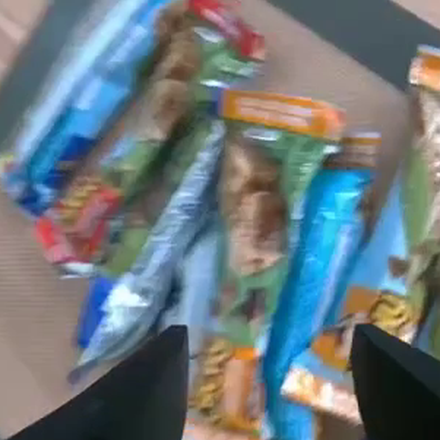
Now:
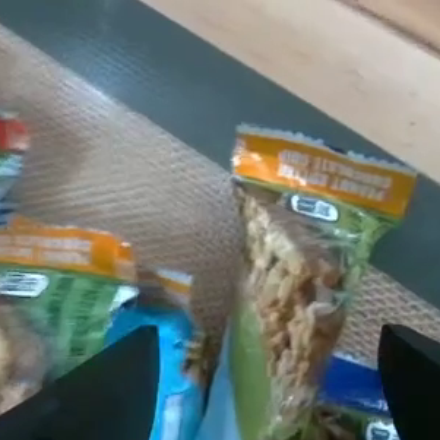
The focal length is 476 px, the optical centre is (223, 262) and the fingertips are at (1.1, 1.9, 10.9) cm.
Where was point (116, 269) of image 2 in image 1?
[326, 131]
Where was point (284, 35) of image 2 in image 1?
out of view
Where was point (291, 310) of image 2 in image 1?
out of view
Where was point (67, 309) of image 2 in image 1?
[292, 152]
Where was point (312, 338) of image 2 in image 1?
out of view
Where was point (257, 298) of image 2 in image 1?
[426, 151]
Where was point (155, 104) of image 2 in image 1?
[353, 40]
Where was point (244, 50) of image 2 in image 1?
[423, 11]
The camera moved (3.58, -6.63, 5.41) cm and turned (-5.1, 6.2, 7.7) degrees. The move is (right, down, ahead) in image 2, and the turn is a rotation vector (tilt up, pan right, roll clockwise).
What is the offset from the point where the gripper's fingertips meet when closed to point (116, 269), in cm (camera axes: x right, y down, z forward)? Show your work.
In image 1: (326, 131)
Lens distortion: small
With the camera's turn undone = (326, 131) rotated by (5.1, -6.2, -7.7) degrees = (254, 77)
Parallax in y = 77 − 269 = -192 px
Pixels from centre = 77 − 262 = -185 px
Depth = (focal length × move down − pixels from centre × move ahead) ÷ parallax = (476 × (-6.63) − (-185) × 5.41) ÷ (-192) = (-3155.88 − (-1000.85)) ÷ (-192) = -2155.03 ÷ (-192) = 11.2 cm
Right of the camera = (x − centre x) × depth ÷ focal length = (116 − 223) × 11.2 ÷ 476 = -2.5 cm
Down from the camera = (y − centre y) × depth ÷ focal length = (269 − 262) × 11.2 ÷ 476 = 0.2 cm
From the fingertips = (right, down, depth) − fingertips = (-2.5, 0.2, 11.2) − (1.1, 1.9, 10.9) = (-3.6, -1.7, 0.3) cm
Between the fingers? maybe
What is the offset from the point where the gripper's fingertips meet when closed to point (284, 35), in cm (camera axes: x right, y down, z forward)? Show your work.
In image 1: out of view, so can't triangulate
Depth ≈ 11.9 cm
Right of the camera = (x − centre x) × depth ÷ focal length = (284 − 223) × 11.9 ÷ 476 = 1.5 cm
Down from the camera = (y − centre y) × depth ÷ focal length = (35 − 262) × 11.9 ÷ 476 = -5.7 cm
From the fingertips = (right, down, depth) − fingertips = (1.5, -5.7, 11.9) − (1.1, 1.9, 10.9) = (0.4, -7.6, 1.0) cm
Between the fingers? no
